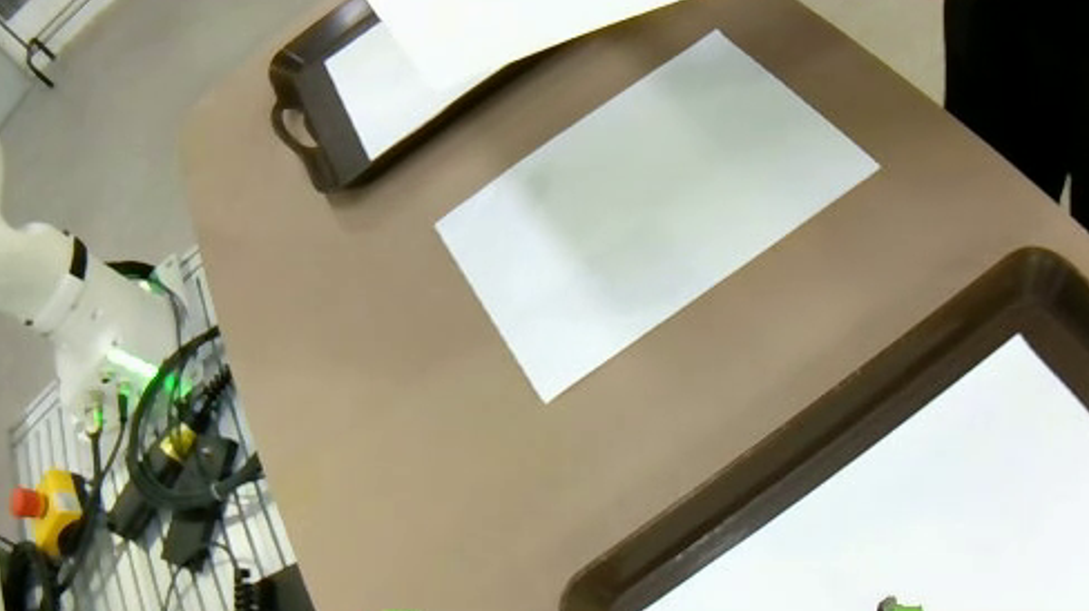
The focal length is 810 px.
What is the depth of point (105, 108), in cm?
262.9
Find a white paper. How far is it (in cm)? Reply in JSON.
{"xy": [996, 513], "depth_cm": 43.9}
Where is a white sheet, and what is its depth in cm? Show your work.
Location: (646, 204)
Opposite edges: (490, 312), (797, 98)
Size in pixels = sqrt((797 - 490)^2 + (312 - 98)^2) = 374 px
Physical size: about 29.3 cm
Depth = focal length * physical size / size in pixels = 810 * 29.3 / 374 = 63.5 cm
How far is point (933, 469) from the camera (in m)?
0.460
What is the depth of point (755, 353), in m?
0.529
